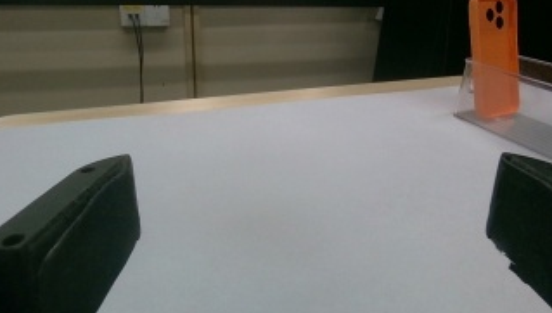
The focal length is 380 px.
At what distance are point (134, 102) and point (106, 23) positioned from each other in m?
0.31

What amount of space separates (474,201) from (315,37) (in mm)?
1498

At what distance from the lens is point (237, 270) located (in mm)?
226

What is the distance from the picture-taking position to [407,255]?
246 mm

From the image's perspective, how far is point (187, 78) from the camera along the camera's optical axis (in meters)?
1.52

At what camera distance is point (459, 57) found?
1.48 m

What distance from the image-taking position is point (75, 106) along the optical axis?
1368 millimetres

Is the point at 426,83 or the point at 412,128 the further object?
the point at 426,83

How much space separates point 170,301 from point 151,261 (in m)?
0.03

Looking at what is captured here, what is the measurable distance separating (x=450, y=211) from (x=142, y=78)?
4.468ft

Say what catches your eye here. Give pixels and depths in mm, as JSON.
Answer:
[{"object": "case", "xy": [494, 54], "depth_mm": 456}]

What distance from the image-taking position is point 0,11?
1144 mm

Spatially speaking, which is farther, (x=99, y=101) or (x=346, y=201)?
(x=99, y=101)

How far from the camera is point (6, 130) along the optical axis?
369mm

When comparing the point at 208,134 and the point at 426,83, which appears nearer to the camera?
the point at 208,134

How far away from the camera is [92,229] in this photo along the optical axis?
0.07 m

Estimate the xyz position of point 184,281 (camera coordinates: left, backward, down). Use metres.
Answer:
(0.053, -0.217, 0.071)

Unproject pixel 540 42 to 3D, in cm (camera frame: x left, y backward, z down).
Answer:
(-85.2, -118.9, -36.8)
